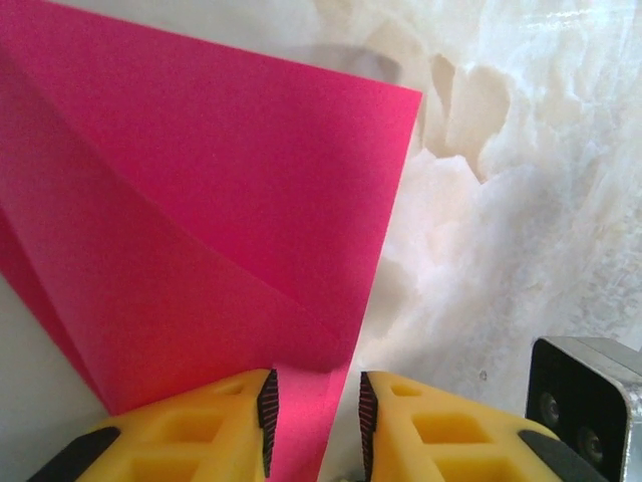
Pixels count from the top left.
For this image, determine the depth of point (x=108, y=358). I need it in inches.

2.7 inches.

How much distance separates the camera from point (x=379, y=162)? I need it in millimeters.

87 millimeters.

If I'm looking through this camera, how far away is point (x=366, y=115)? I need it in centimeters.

8.1 centimeters.

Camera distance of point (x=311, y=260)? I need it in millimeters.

87 millimeters.

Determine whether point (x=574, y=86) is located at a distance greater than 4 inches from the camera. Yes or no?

Yes.

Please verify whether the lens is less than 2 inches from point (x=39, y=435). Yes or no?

No.

